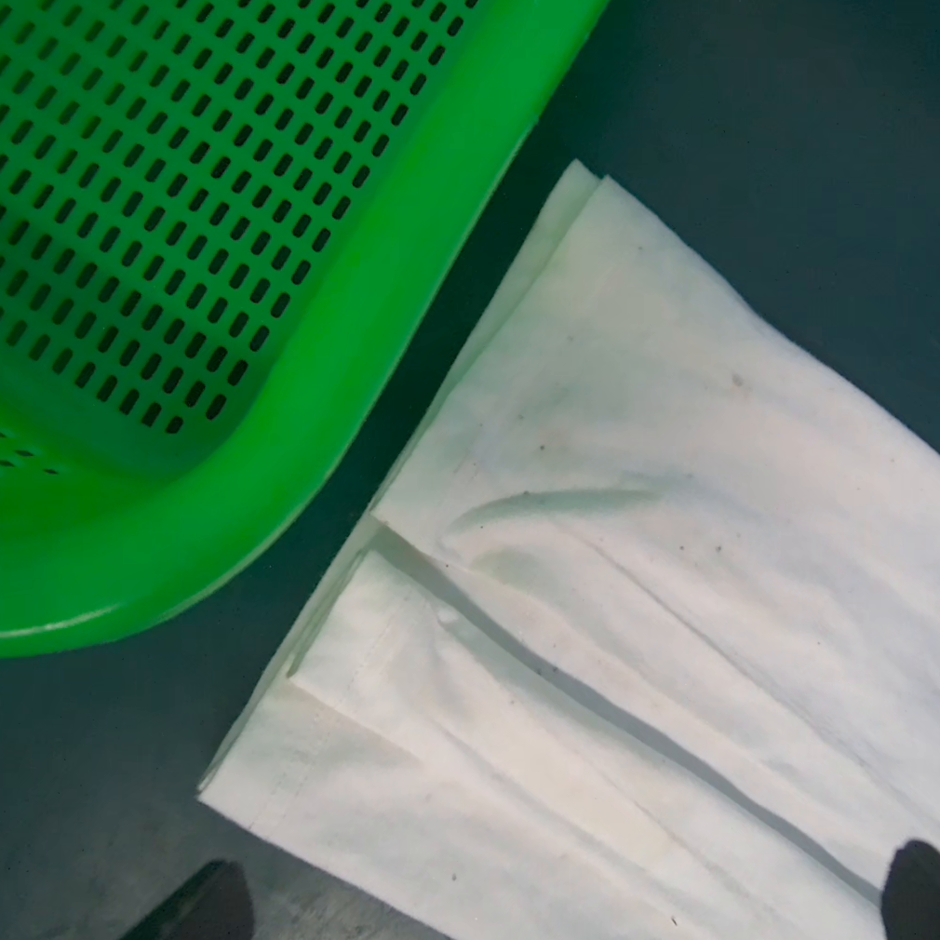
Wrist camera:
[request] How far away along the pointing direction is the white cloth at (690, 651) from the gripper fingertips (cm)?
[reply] Still 11.2cm.
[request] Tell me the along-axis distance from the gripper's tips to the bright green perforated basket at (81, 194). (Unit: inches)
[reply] 5.6in ahead.
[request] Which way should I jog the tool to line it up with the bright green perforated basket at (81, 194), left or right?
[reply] My answer: left.
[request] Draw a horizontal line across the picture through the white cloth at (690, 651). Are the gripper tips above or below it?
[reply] In the picture, the gripper tips are below the white cloth at (690, 651).
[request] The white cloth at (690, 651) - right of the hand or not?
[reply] yes
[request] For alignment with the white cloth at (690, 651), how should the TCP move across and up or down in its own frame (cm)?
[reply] Shift 5.0cm right and 5.8cm down.
